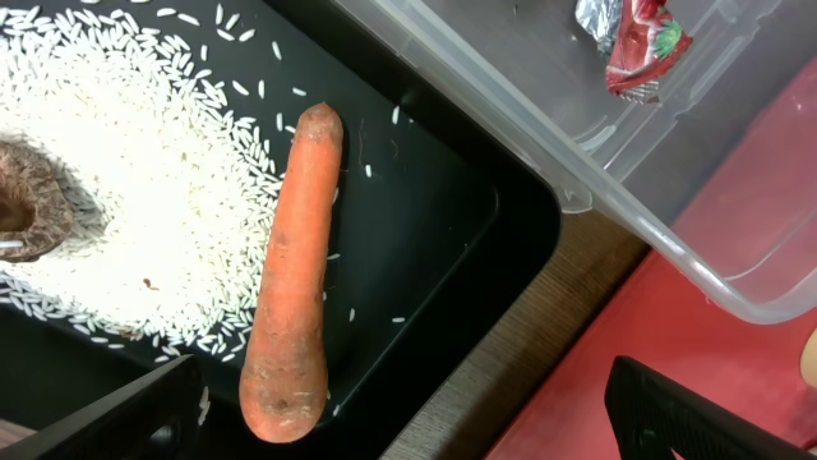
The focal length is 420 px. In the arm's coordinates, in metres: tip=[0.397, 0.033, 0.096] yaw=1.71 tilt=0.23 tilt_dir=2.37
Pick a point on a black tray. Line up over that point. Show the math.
Black tray: pixel (447, 225)
Going straight down, the gripper lands at: (368, 234)
Offset right in the picture ≈ 0.038 m
Offset up in the picture ≈ 0.003 m
Picture right, in the arm's axes = (cos(yaw), sin(yaw)) = (cos(1.71), sin(1.71)) = (-0.139, 0.990)
Picture up, in the arm's axes = (-sin(yaw), cos(yaw)) = (-0.990, -0.139)
Move = offset right × picture right + offset up × picture up = 0.038 × (-0.139, 0.990) + 0.003 × (-0.990, -0.139) = (-0.008, 0.037) m
Target = tip + move = (0.397, 0.033) + (-0.008, 0.037) = (0.389, 0.070) m
Length of the move = √((-0.008)² + 0.037²) = 0.038 m
Lined up already (within 0.02 m)? 0.038 ≥ 0.02, so no
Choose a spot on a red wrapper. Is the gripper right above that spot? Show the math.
Red wrapper: pixel (654, 40)
Going straight down, the gripper lands at: (368, 234)
Offset right in the picture ≈ 0.109 m
Offset up in the picture ≈ 0.083 m
Picture right, in the arm's axes = (cos(yaw), sin(yaw)) = (cos(1.71), sin(1.71)) = (-0.139, 0.990)
Picture up, in the arm's axes = (-sin(yaw), cos(yaw)) = (-0.990, -0.139)
Move = offset right × picture right + offset up × picture up = 0.109 × (-0.139, 0.990) + 0.083 × (-0.990, -0.139) = (-0.097, 0.096) m
Target = tip + move = (0.397, 0.033) + (-0.097, 0.096) = (0.300, 0.129) m
Length of the move = √((-0.097)² + 0.096²) = 0.136 m
Lined up (within 0.02 m)? 0.136 ≥ 0.02, so no
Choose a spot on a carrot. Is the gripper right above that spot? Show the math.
Carrot: pixel (282, 390)
Going straight down, the gripper lands at: (368, 234)
Offset right in the picture ≈ -0.040 m
Offset up in the picture ≈ -0.054 m
Picture right, in the arm's axes = (cos(yaw), sin(yaw)) = (cos(1.71), sin(1.71)) = (-0.139, 0.990)
Picture up, in the arm's axes = (-sin(yaw), cos(yaw)) = (-0.990, -0.139)
Move = offset right × picture right + offset up × picture up = -0.040 × (-0.139, 0.990) + (-0.054) × (-0.990, -0.139) = (0.059, -0.032) m
Target = tip + move = (0.397, 0.033) + (0.059, -0.032) = (0.456, 0.001) m
Length of the move = √(0.059² + (-0.032)²) = 0.067 m
Lined up (within 0.02 m)? 0.067 ≥ 0.02, so no
